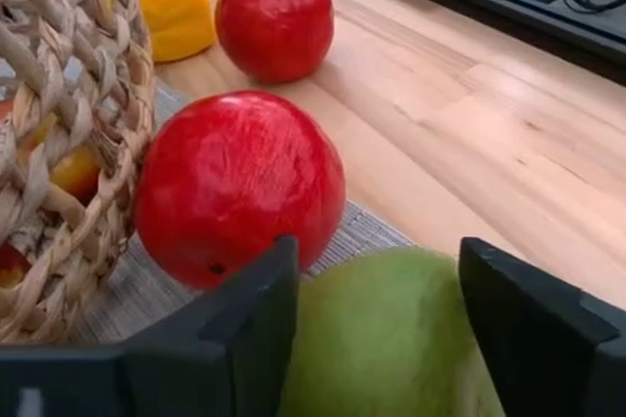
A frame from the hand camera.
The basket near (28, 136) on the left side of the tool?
Yes.
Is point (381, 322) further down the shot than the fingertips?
Yes.
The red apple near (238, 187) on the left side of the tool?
Yes.
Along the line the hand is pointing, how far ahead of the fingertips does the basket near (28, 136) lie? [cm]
The basket near (28, 136) is 1.2 centimeters ahead.
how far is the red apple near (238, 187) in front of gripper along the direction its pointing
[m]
Something like 0.033 meters.
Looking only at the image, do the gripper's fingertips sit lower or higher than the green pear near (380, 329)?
The gripper's fingertips are higher in the image.
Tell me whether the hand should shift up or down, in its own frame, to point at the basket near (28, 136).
It's up in the gripper's frame.
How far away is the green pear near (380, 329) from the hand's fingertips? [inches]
Roughly 0.8 inches.
